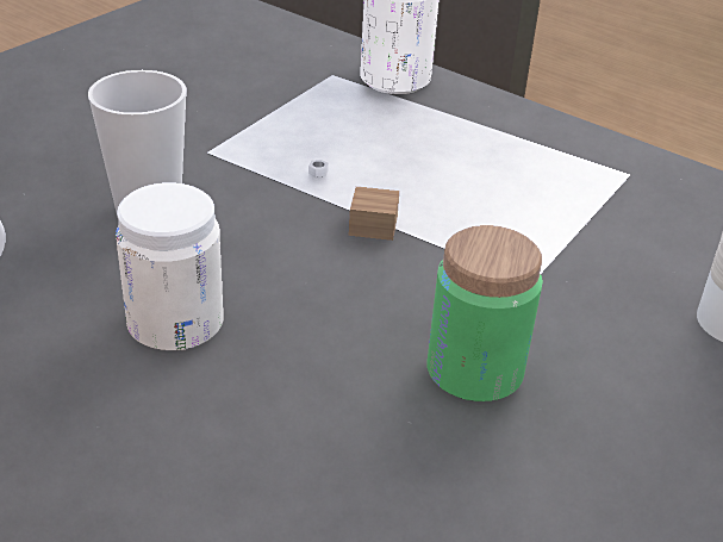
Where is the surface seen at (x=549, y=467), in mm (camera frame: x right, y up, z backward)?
(119, -125, -646)

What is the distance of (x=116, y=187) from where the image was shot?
2.656 feet

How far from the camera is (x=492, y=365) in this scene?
664 millimetres

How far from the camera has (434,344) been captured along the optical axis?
2.242 feet

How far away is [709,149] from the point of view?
2291mm

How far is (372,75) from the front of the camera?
1040 mm

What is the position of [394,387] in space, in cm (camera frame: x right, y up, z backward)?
(2.3, -8.0, -69.7)

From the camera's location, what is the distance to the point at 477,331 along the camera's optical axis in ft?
2.12

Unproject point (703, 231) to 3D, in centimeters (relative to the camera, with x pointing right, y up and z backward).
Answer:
(28.8, 3.3, -87.1)

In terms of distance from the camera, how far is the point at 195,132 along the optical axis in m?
0.97

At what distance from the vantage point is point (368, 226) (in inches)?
32.78

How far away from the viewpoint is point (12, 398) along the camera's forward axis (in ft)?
2.20
